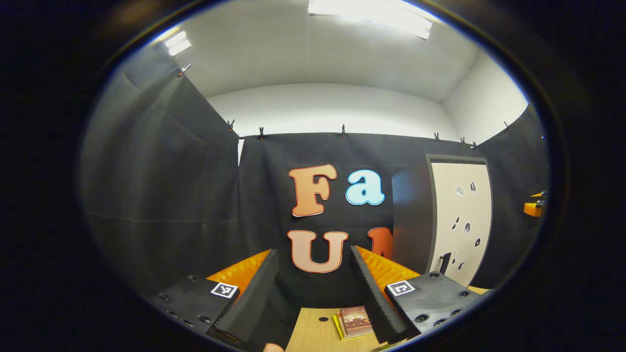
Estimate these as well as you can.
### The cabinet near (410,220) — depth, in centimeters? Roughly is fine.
50 cm

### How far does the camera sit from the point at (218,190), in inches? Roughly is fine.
26 in

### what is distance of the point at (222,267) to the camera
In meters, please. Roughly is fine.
0.52 m

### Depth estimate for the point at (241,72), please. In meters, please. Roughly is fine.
1.35 m

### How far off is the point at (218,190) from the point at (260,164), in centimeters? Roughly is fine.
35 cm

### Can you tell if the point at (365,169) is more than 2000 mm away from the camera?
no

